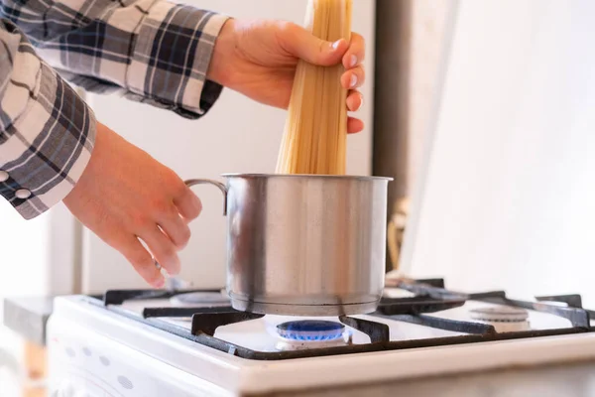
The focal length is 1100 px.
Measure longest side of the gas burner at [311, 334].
6.9 centimetres
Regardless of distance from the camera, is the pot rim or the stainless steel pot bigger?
The stainless steel pot
